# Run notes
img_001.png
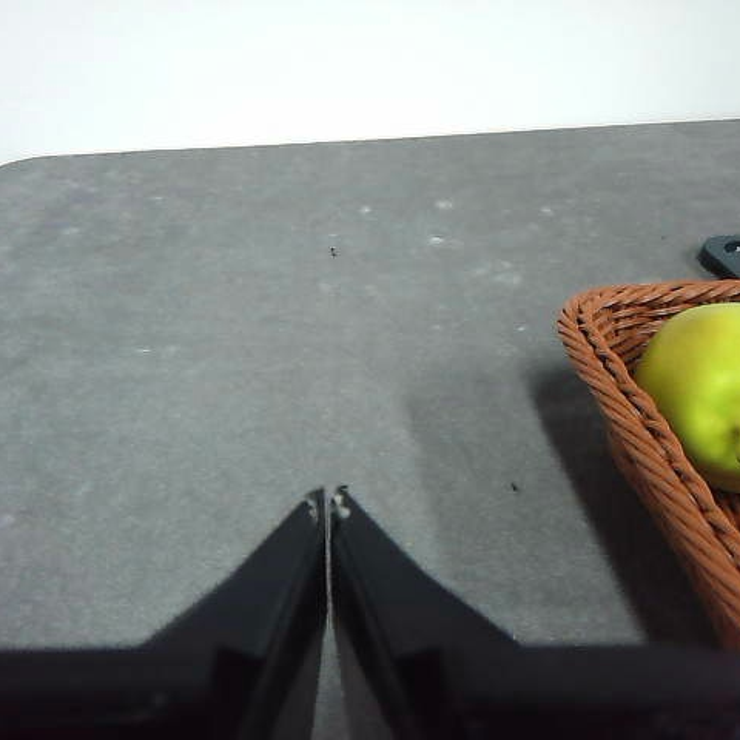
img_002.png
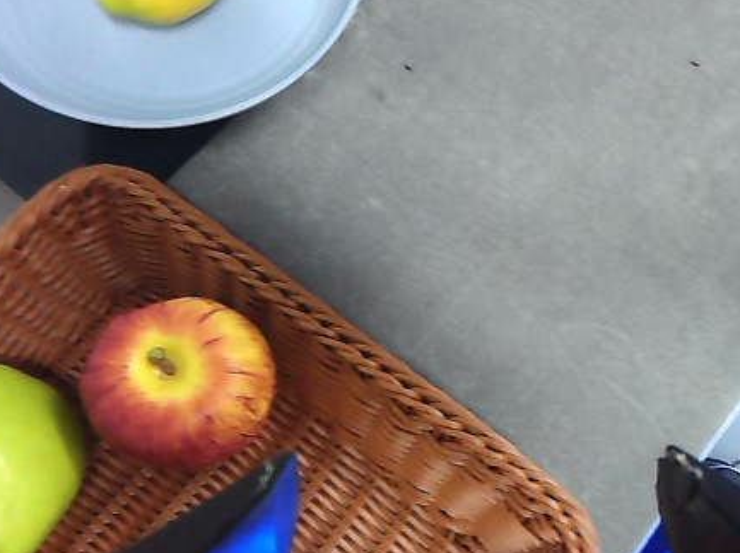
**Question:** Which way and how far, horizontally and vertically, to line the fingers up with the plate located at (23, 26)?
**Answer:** 25.8 centimeters left / 7.3 centimeters up

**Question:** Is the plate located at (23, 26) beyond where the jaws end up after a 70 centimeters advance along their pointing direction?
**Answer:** nope

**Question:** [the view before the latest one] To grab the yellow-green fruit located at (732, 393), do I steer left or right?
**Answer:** right

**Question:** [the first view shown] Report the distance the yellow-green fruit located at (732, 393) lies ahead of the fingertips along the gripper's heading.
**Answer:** 10.1 centimeters

